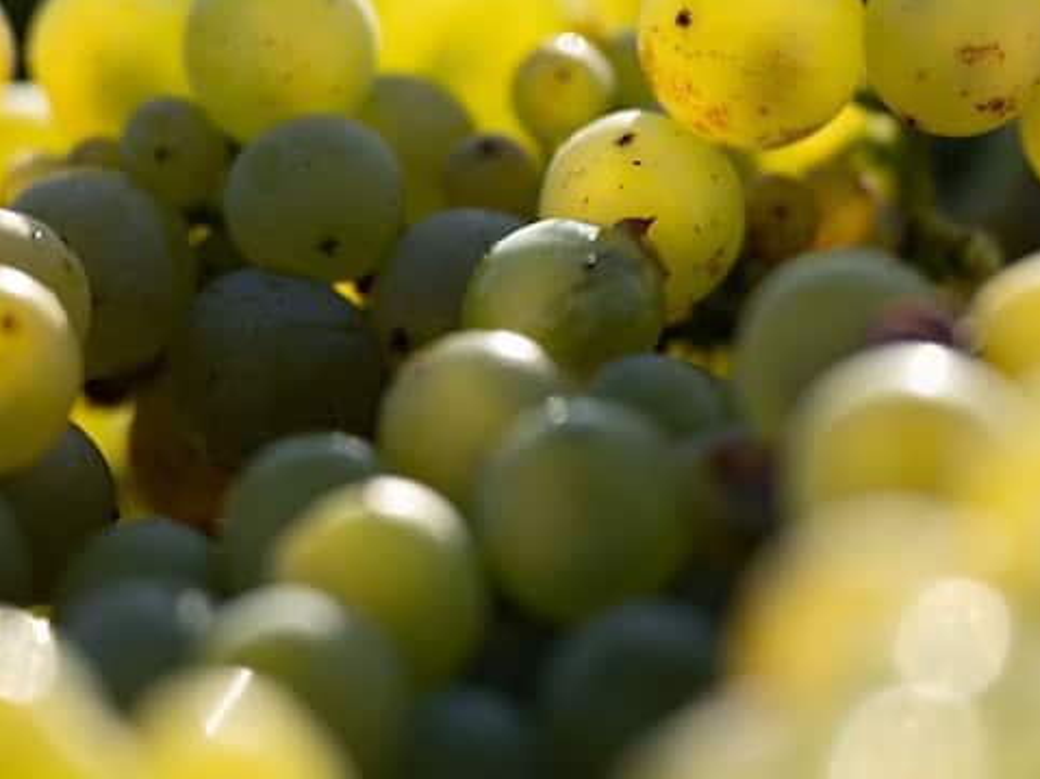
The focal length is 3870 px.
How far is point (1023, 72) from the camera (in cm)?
24.3
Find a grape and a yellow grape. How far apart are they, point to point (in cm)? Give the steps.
Grape: at (893, 424), depth ~ 19.9 cm
Yellow grape: at (752, 37), depth ~ 24.2 cm
Offset across the image ~ 2.2 cm
Depth offset = 24.2 - 19.9 = 4.3 cm
Total distance = sqrt(offset across the image**2 + depth offset**2) = sqrt(2.2**2 + 4.3**2) = 4.8 cm
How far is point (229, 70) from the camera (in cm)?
25.9
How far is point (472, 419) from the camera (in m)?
0.220
